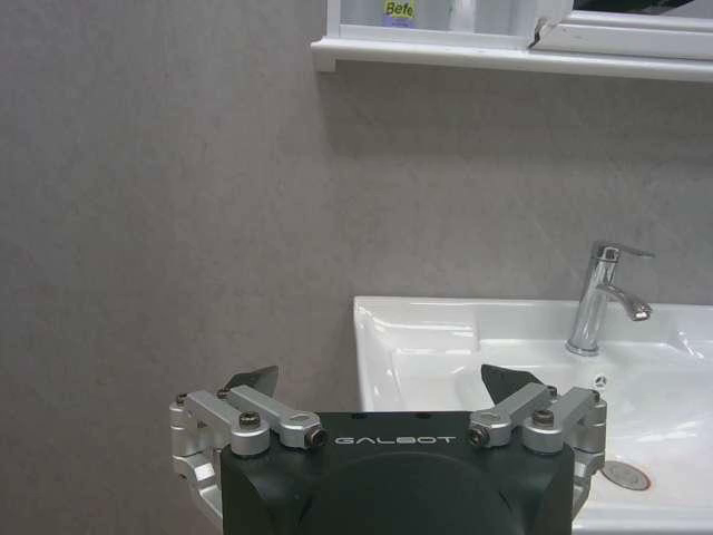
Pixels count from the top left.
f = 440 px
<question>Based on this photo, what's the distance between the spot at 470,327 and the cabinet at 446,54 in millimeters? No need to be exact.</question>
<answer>424 millimetres</answer>
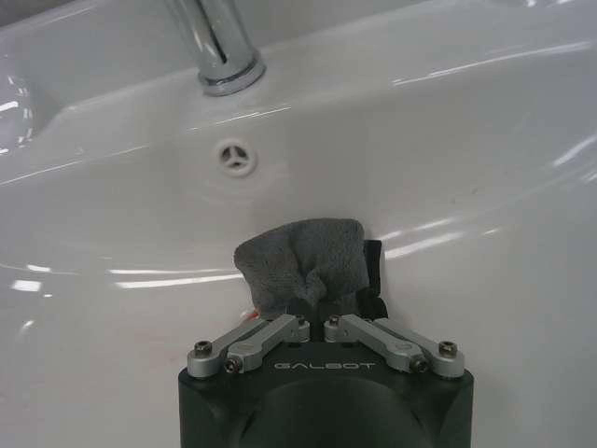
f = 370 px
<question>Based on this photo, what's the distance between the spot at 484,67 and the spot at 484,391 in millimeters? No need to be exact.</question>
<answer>182 millimetres</answer>
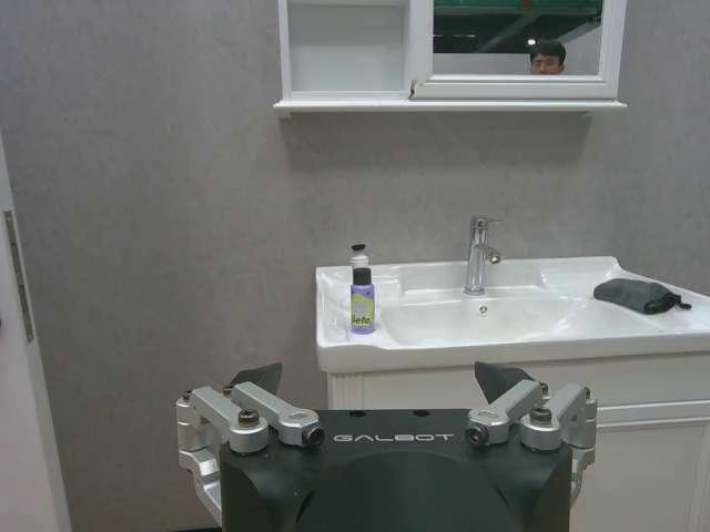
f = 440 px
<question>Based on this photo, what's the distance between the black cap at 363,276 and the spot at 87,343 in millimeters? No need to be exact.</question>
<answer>760 millimetres</answer>
